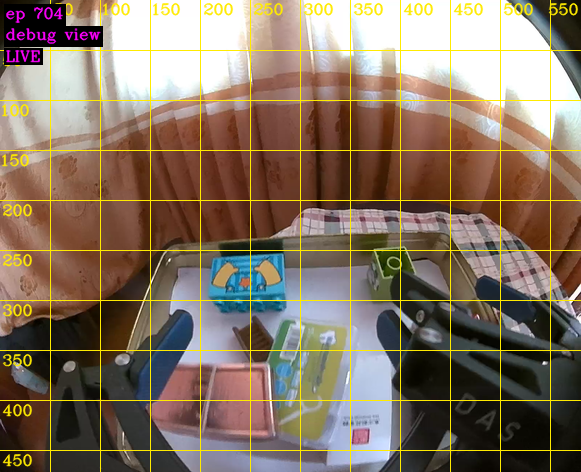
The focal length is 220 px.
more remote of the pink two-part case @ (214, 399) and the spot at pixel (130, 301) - The spot at pixel (130, 301).
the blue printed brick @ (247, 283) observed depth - 17.3 centimeters.
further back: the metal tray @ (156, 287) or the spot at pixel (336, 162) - The spot at pixel (336, 162).
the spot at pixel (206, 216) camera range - 80.3 centimeters.
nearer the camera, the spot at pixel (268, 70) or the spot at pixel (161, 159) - The spot at pixel (268, 70).
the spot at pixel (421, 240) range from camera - 19.2 centimeters.
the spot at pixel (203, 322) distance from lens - 18.0 centimeters.
